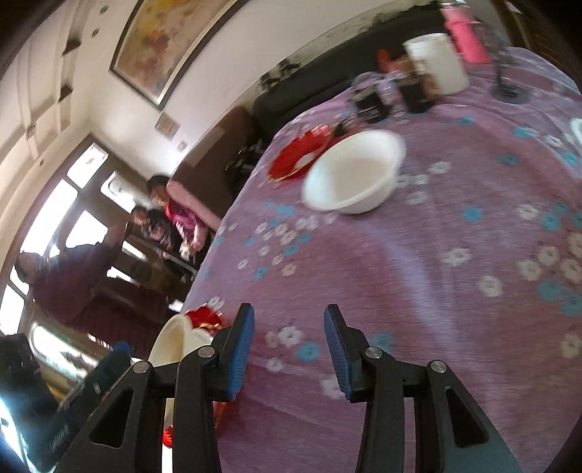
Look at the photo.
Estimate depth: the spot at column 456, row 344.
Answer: It's 11.2 centimeters away.
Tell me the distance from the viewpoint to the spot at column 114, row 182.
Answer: About 242.4 centimeters from the camera.
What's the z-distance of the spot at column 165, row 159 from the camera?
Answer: That's 247.0 centimeters.
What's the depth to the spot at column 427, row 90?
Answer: It's 23.0 centimeters away.
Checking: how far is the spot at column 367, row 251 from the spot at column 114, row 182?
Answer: 356.6 centimeters or so.
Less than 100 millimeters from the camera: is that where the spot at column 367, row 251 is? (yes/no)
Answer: No
